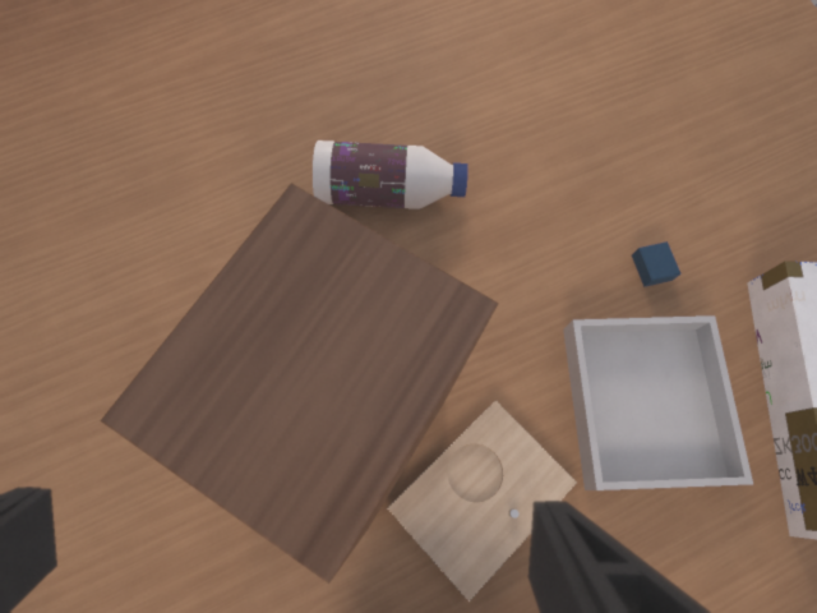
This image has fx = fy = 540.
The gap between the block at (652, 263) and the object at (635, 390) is 1.5 inches.
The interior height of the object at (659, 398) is 0.9 inches.
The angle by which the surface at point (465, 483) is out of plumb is 90°.
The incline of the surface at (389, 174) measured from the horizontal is 28°.
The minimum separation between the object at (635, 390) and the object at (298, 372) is 4.3 inches.
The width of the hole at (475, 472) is 1.7 inches.
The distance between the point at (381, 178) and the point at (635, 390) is 11.0 inches.
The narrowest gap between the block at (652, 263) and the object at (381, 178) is 6.4 inches.
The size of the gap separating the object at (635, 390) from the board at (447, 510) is 0.4 inches.
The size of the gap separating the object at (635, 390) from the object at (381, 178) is 5.7 inches.
